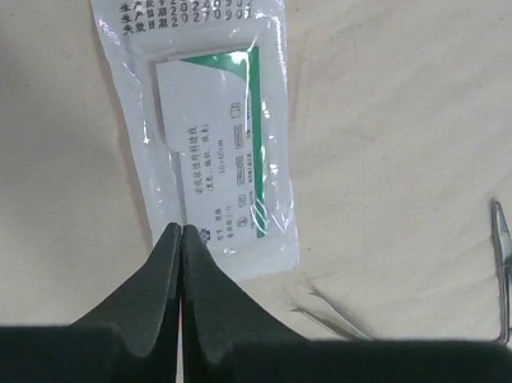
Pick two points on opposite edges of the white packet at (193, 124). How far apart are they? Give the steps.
True size: about 5.8 cm
Endpoints: (130, 138), (287, 104)
Size in pixels = sqrt((287 - 130)^2 + (138 - 104)^2) = 161 px
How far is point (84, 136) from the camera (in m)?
0.166
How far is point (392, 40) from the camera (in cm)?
18.1
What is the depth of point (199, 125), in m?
0.174
